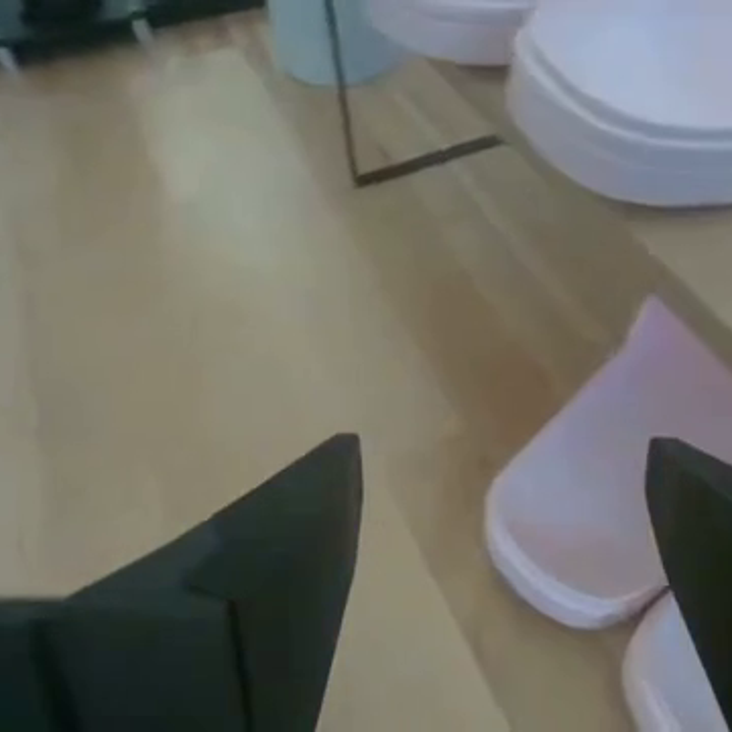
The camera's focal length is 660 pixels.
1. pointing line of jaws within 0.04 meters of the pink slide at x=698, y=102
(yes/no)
no
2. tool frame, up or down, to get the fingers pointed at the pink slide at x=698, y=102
Shift up.
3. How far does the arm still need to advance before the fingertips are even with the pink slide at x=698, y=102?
Roughly 9.6 centimeters ahead of the tips.
